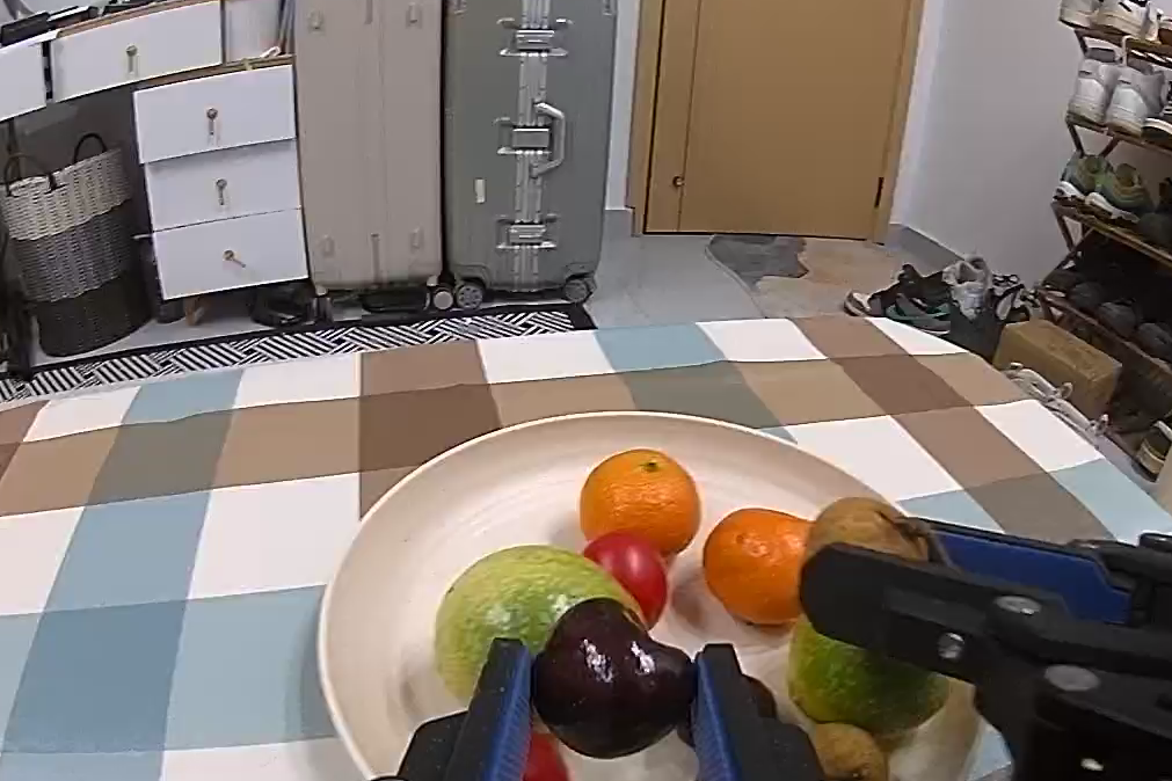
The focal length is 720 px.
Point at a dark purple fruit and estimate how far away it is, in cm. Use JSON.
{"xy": [614, 690], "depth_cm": 11.1}
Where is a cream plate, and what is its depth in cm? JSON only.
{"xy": [499, 490], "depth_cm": 25.7}
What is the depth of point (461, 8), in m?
1.145
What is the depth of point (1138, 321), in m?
1.170
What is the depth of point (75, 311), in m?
1.234
